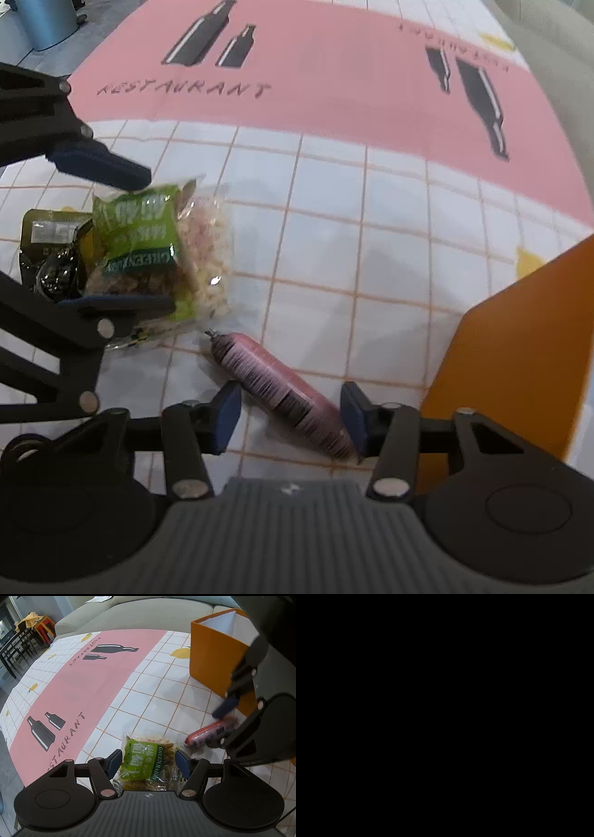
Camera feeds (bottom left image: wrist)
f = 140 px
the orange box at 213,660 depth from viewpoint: 18.2 centimetres
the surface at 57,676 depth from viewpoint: 36.1 centimetres
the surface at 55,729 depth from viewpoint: 25.4 centimetres
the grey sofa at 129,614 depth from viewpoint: 51.3 centimetres
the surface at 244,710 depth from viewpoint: 19.1 centimetres
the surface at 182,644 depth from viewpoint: 31.7 centimetres
